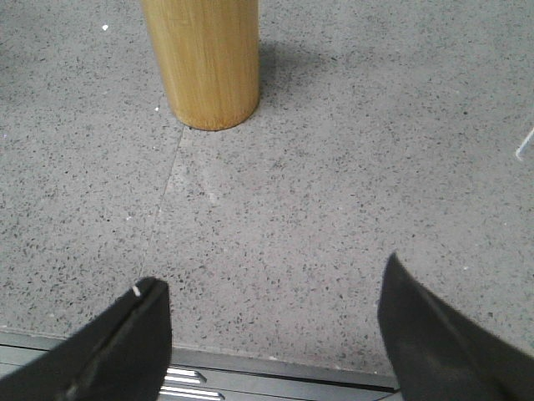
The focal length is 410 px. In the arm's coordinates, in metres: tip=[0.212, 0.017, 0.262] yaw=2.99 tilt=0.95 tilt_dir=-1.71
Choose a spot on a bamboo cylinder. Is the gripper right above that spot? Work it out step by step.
Bamboo cylinder: pixel (208, 60)
Going straight down, the gripper lands at: (283, 388)
Offset right in the picture: about -0.043 m
Offset up in the picture: about 0.196 m
Picture right, in the arm's axes = (cos(yaw), sin(yaw)) = (cos(2.99), sin(2.99)) = (-0.989, 0.151)
Picture up, in the arm's axes = (-sin(yaw), cos(yaw)) = (-0.151, -0.989)
Move = offset right * picture right + offset up * picture up = -0.043 * (-0.989, 0.151) + 0.196 * (-0.151, -0.989) = (0.013, -0.200) m
New position = tip + move = (0.212, 0.017) + (0.013, -0.200) = (0.225, -0.183) m
Distance to move = sqrt(0.013^2 + (-0.200)^2) = 0.200 m
Lined up (within 0.02 m)? 0.200 >= 0.02, so no
